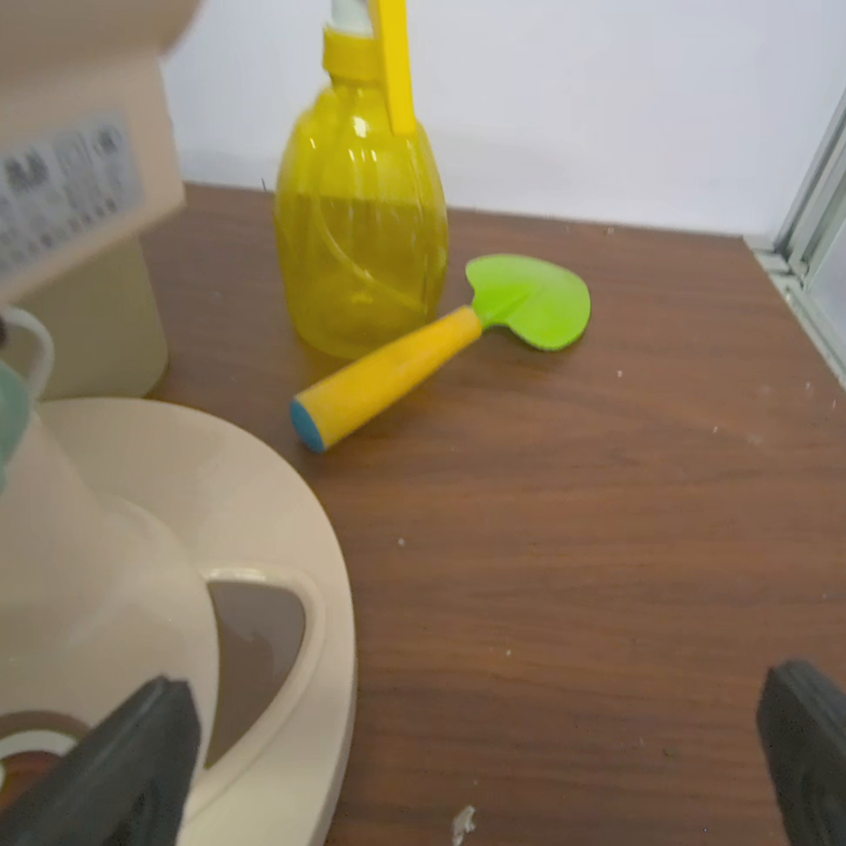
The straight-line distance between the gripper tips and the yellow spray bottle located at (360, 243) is 0.212 m.
